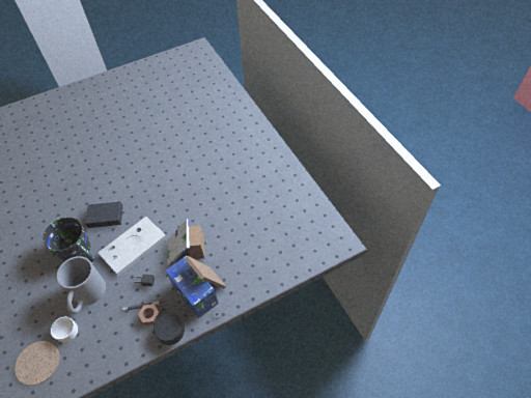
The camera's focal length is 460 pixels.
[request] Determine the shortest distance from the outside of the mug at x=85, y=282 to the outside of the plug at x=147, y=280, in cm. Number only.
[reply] 7
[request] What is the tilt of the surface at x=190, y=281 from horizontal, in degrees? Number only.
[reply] 0
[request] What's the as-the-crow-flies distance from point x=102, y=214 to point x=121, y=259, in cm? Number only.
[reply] 14
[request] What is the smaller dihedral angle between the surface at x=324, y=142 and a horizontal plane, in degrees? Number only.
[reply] 90
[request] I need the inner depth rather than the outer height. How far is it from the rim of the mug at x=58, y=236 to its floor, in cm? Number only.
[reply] 7
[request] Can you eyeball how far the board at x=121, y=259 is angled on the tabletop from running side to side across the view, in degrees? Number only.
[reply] 45
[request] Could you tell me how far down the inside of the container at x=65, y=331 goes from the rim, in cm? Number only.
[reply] 2
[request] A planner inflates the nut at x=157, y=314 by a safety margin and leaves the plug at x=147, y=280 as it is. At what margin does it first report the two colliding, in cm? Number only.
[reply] 5
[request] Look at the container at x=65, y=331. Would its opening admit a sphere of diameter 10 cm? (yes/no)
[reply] No
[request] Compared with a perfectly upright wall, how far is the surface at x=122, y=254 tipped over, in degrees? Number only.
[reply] 90
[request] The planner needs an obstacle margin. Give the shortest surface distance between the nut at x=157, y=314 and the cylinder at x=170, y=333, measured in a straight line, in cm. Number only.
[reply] 1
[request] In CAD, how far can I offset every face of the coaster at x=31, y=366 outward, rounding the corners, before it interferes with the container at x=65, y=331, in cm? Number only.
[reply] 1
